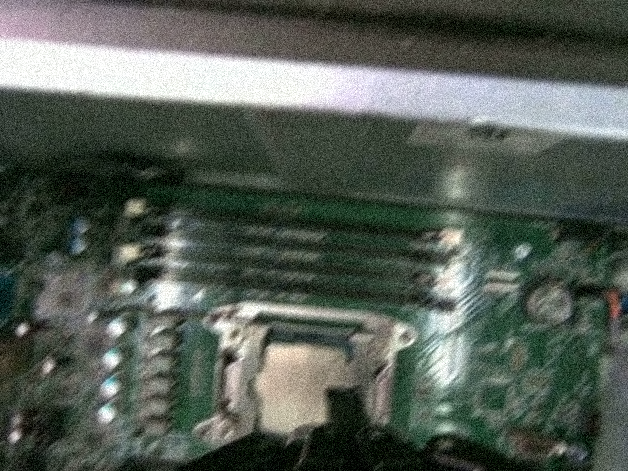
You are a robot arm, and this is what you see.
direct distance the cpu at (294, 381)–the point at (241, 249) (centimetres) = 7
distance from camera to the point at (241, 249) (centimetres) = 19
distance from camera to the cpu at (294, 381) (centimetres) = 18
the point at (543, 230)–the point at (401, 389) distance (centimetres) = 10
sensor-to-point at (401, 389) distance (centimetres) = 19
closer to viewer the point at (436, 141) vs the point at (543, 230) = point at (436, 141)
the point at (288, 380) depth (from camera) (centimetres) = 18
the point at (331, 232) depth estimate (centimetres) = 19
